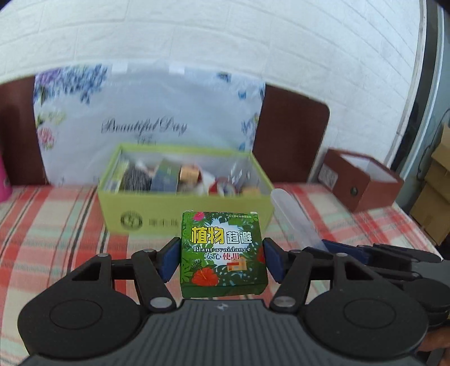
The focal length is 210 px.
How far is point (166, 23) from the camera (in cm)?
28.8
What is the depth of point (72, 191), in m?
0.364
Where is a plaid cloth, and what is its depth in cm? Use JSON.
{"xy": [52, 229], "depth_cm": 27.2}
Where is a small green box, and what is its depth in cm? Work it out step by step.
Pixel: (222, 253)
Edge pixels: (181, 254), (263, 250)
Apparent size = √((263 - 181)² + (254 - 250)²) = 82 px
True size ≈ 5.6 cm
Distance = focal length × true size / apparent size = 210 × 5.6 / 82 = 14.3 cm
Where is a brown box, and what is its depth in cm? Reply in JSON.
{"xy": [358, 181], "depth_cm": 45.7}
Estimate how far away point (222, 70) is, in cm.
37.3
